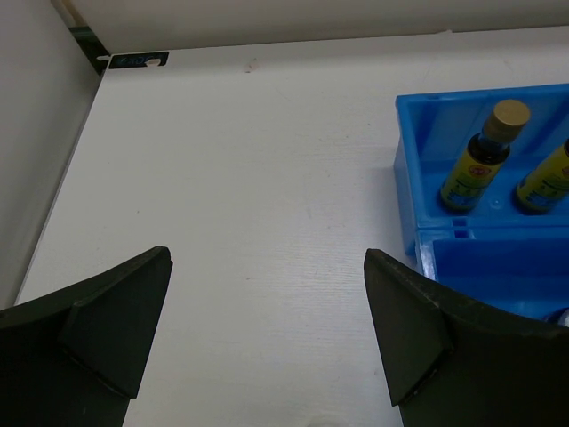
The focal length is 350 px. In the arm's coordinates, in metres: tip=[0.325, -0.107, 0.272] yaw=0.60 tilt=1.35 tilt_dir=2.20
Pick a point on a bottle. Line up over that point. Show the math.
Bottle: pixel (486, 151)
Spot straight below the gripper: (297, 339)
Offset right in the picture ≈ 0.185 m
Offset up in the picture ≈ 0.148 m
Picture right, in the arm's axes = (cos(yaw), sin(yaw)) = (cos(0.60), sin(0.60)) = (0.825, 0.565)
Picture up, in the arm's axes = (-sin(yaw), cos(yaw)) = (-0.565, 0.825)
Move = offset right * picture right + offset up * picture up = 0.185 * (0.825, 0.565) + 0.148 * (-0.565, 0.825) = (0.069, 0.227) m
New position = tip + move = (0.325, -0.107) + (0.069, 0.227) = (0.394, 0.120) m
Length of the move = sqrt(0.069^2 + 0.227^2) = 0.237 m
Lined up to begin with (within 0.02 m)? 0.237 >= 0.02, so no
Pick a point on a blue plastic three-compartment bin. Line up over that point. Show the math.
Blue plastic three-compartment bin: pixel (500, 255)
Spot straight below the gripper: (297, 339)
Offset right in the picture ≈ 0.194 m
Offset up in the picture ≈ 0.061 m
Picture right, in the arm's axes = (cos(yaw), sin(yaw)) = (cos(0.60), sin(0.60)) = (0.825, 0.565)
Picture up, in the arm's axes = (-sin(yaw), cos(yaw)) = (-0.565, 0.825)
Move = offset right * picture right + offset up * picture up = 0.194 * (0.825, 0.565) + 0.061 * (-0.565, 0.825) = (0.126, 0.160) m
New position = tip + move = (0.325, -0.107) + (0.126, 0.160) = (0.451, 0.053) m
Length of the move = sqrt(0.126^2 + 0.160^2) = 0.204 m
Lined up to begin with (within 0.02 m)? 0.204 >= 0.02, so no
